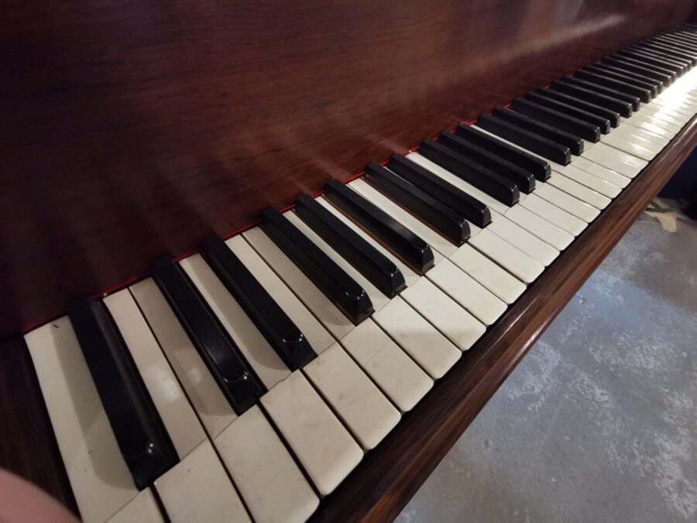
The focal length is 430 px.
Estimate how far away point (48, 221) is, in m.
0.174
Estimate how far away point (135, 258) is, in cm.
21.1
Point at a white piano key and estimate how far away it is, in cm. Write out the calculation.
Position in the image: (156, 374)
Endpoints: (116, 292), (192, 449)
Size in the image = sqrt((192 - 116)**2 + (449 - 292)**2) = 174 px
Actual size ~ 7.5 cm
Distance from the camera = focal length * actual size / size in the image = 430 * 7.5 / 174 = 18.5 cm
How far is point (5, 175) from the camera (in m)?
0.155
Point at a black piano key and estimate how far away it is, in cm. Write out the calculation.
Position in the image: (121, 393)
Endpoints: (81, 298), (159, 476)
Size in the image = sqrt((159 - 81)**2 + (476 - 298)**2) = 194 px
Actual size ~ 7.7 cm
Distance from the camera = focal length * actual size / size in the image = 430 * 7.7 / 194 = 17.1 cm
